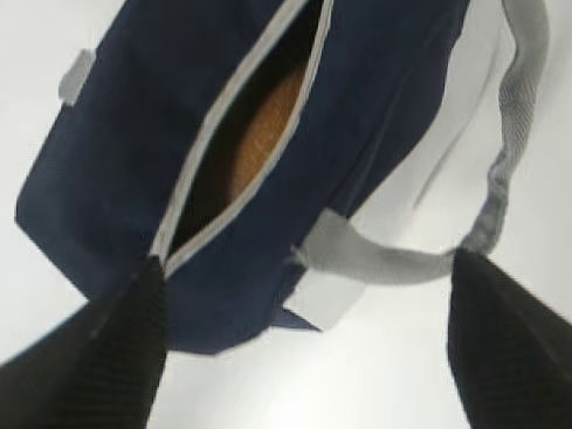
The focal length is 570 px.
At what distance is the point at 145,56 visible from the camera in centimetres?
19.8

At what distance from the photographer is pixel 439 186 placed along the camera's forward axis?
0.372 m

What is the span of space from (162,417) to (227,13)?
0.301 m

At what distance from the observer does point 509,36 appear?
1.207 ft

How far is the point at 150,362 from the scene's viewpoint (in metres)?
0.112

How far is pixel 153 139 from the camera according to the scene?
20.0 centimetres

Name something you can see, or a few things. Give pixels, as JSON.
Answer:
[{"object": "golden-brown bread", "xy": [263, 140]}]

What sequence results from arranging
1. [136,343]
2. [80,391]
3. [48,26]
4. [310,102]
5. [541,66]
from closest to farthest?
[80,391], [136,343], [310,102], [541,66], [48,26]

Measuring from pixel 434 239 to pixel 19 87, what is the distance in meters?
0.332

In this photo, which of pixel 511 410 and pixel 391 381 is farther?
pixel 391 381

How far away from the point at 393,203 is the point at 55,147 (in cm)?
23.1

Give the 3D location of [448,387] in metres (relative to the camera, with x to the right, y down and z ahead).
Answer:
(0.102, 0.108, 0.365)

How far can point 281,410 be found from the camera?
15.27 inches

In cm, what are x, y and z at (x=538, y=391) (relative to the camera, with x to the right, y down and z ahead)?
(3.5, 2.4, 8.1)

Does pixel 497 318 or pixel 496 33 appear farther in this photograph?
pixel 496 33

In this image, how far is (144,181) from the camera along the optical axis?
0.656ft

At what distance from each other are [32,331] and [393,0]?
1.210 feet

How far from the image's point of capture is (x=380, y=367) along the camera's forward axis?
0.375m
